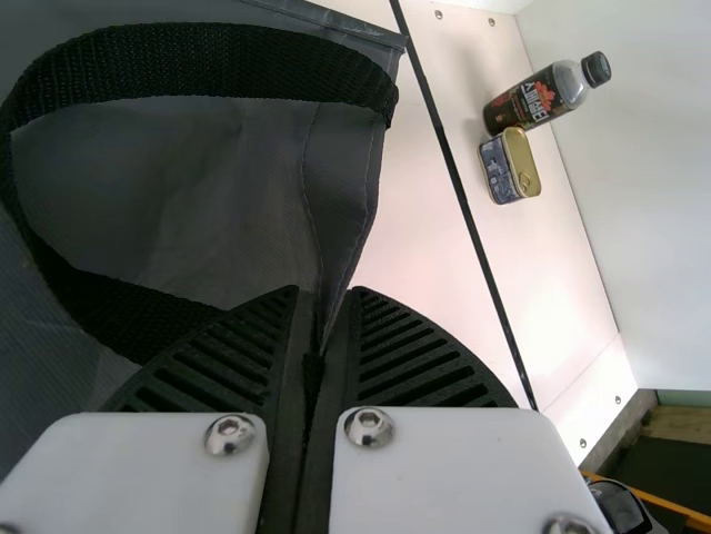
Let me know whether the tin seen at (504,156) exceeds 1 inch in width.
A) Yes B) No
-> A
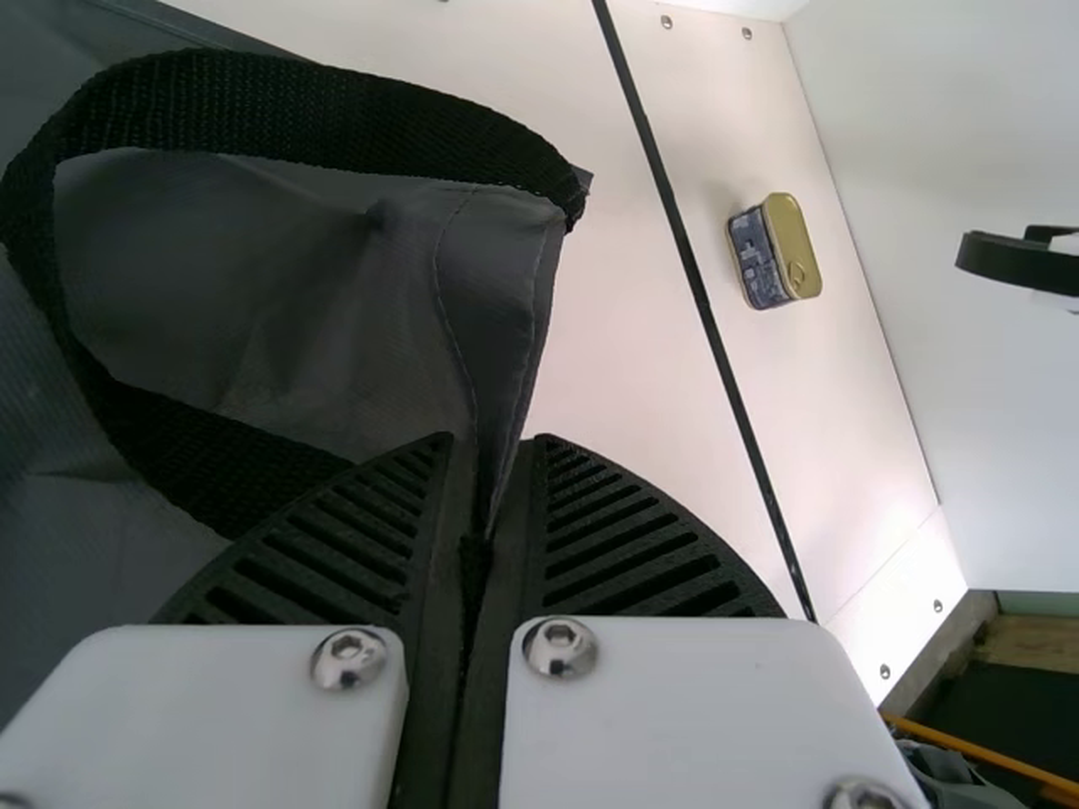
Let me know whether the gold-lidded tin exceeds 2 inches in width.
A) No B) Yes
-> B
